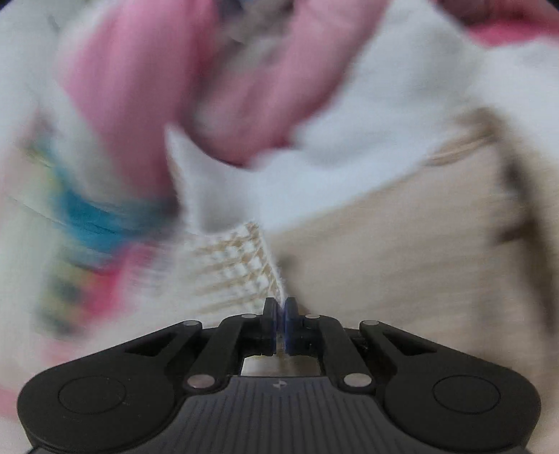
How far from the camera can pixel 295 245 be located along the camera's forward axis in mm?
180

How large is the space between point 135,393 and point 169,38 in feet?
0.861

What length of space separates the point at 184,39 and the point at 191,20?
20mm

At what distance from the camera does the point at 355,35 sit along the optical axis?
7.37 inches

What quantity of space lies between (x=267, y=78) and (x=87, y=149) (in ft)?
0.693

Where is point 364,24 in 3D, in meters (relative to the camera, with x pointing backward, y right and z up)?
(-0.178, 0.073, 0.179)

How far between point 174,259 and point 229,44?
0.229 metres

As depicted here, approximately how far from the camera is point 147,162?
28.0cm

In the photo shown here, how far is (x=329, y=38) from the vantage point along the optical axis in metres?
0.195

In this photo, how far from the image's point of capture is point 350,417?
43 millimetres

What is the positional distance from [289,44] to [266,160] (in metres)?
0.119

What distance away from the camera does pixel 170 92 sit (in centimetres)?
23.0

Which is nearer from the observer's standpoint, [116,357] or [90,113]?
[116,357]

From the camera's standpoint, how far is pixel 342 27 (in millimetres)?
185

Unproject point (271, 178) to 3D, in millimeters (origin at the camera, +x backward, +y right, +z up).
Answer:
(-232, -7, 42)

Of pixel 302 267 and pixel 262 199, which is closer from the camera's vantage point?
pixel 302 267

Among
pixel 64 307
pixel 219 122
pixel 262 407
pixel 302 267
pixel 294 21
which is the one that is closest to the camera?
pixel 262 407

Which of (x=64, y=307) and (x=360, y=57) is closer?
(x=360, y=57)

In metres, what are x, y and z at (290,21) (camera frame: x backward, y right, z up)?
(-0.206, 0.010, 0.201)

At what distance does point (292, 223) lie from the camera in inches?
7.59

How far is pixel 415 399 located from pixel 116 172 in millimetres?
337

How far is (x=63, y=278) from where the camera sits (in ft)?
1.671

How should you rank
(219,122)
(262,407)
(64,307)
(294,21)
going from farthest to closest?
1. (64,307)
2. (219,122)
3. (294,21)
4. (262,407)
